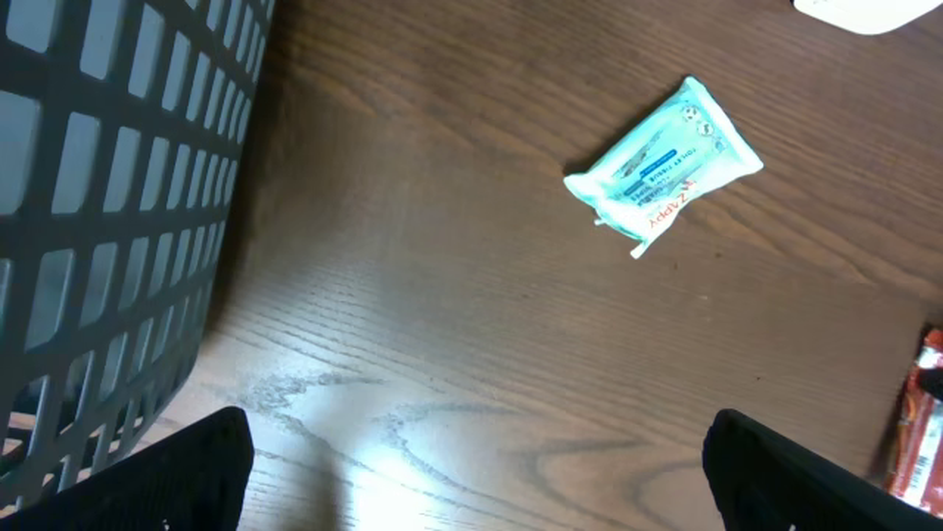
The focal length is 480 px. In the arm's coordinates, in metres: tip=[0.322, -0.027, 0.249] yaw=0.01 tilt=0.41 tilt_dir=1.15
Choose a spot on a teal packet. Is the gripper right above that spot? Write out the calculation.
Teal packet: at (682, 154)
Going straight down, the gripper lands at: (409, 282)
Offset right in the picture ≈ 0.192 m
Offset up in the picture ≈ 0.095 m
Picture right, in the arm's axes = (cos(yaw), sin(yaw)) = (cos(0.01), sin(0.01)) = (1.000, 0.010)
Picture up, in the arm's axes = (-sin(yaw), cos(yaw)) = (-0.010, 1.000)
Move = offset right × picture right + offset up × picture up = 0.192 × (1.000, 0.010) + 0.095 × (-0.010, 1.000) = (0.191, 0.097) m
Goal = tip + move = (0.322, -0.027) + (0.191, 0.097) = (0.513, 0.070) m
Distance to move = √(0.191² + 0.097²) = 0.214 m
Lined up (within 0.02 m)? 0.214 ≥ 0.02, so no
